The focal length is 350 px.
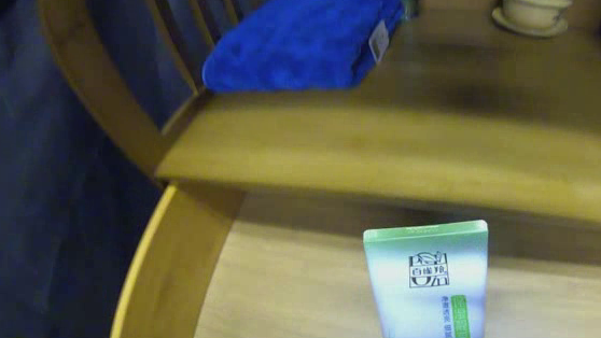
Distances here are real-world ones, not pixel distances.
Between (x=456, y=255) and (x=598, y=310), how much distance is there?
258 mm

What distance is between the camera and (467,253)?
3.88 inches

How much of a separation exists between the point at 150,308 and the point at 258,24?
1.060ft

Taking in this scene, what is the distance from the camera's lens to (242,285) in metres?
0.354

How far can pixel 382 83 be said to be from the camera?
12.16 inches

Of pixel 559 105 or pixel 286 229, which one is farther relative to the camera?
pixel 286 229

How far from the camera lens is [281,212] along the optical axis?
39.8 centimetres

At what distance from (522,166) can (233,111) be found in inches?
10.41

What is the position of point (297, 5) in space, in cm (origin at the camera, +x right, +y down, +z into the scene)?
(-2.3, -20.6, 35.5)

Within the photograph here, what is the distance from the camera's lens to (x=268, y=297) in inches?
13.14

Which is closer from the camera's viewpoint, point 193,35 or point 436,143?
point 436,143

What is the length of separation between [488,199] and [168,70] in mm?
324

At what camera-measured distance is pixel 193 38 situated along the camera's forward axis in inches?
13.28

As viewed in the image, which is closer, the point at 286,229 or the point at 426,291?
the point at 426,291

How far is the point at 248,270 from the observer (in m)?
0.363

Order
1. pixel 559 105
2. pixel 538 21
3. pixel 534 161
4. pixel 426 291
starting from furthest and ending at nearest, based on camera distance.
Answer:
1. pixel 538 21
2. pixel 559 105
3. pixel 534 161
4. pixel 426 291

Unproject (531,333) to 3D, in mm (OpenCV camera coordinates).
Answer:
(188, 158, 218)

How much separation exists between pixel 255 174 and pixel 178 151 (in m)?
0.105

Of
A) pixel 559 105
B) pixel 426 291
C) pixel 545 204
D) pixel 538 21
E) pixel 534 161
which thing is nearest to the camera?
pixel 426 291

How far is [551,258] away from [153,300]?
0.382m

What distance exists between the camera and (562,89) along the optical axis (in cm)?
24.9

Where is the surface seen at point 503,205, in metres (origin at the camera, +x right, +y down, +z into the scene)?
(0.122, 0.023, 0.188)

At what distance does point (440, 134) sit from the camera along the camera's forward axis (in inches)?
9.60
